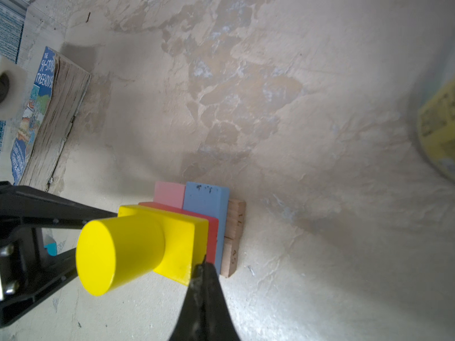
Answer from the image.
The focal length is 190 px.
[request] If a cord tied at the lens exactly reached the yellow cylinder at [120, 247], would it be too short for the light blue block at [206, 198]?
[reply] yes
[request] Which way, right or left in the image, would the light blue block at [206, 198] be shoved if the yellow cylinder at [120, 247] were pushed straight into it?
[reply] right
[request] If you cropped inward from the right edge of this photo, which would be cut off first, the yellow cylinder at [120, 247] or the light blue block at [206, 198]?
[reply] the light blue block
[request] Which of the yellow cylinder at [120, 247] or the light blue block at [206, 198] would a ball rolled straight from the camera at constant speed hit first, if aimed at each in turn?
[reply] the yellow cylinder
